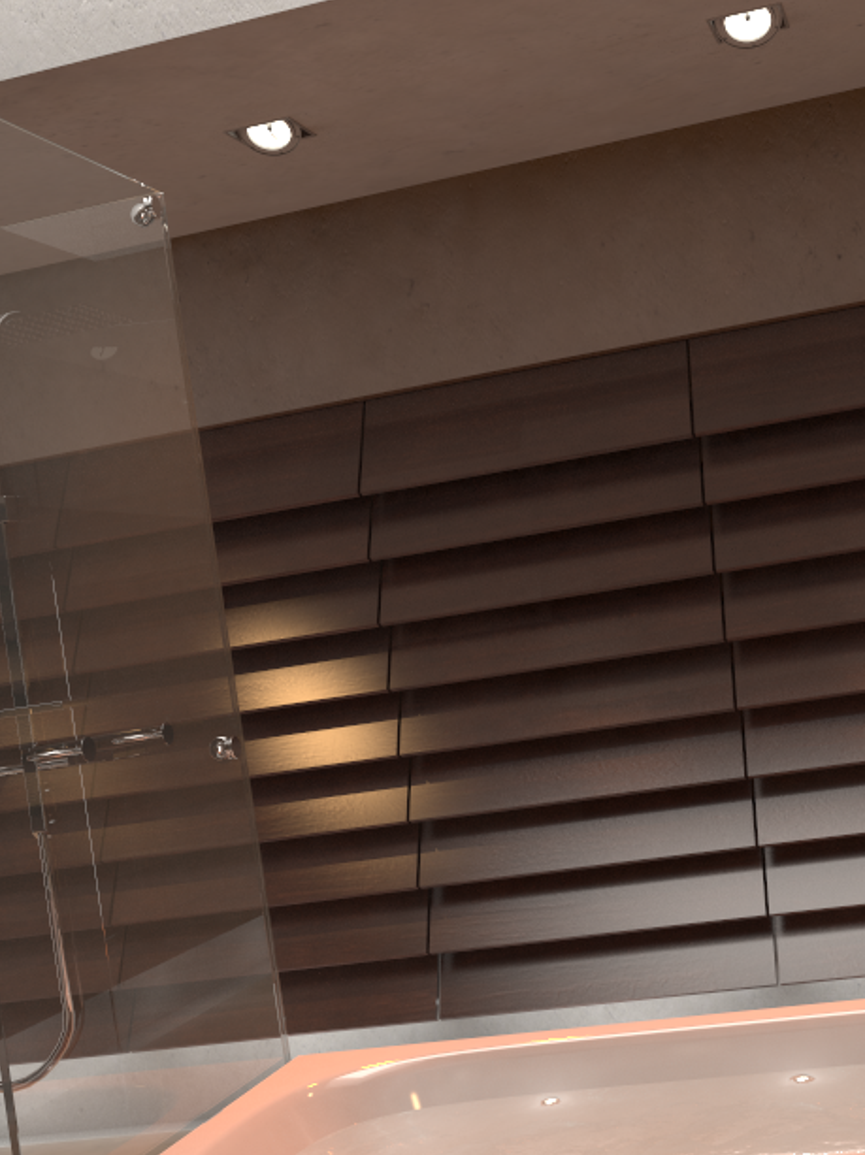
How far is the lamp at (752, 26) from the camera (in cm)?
369.8
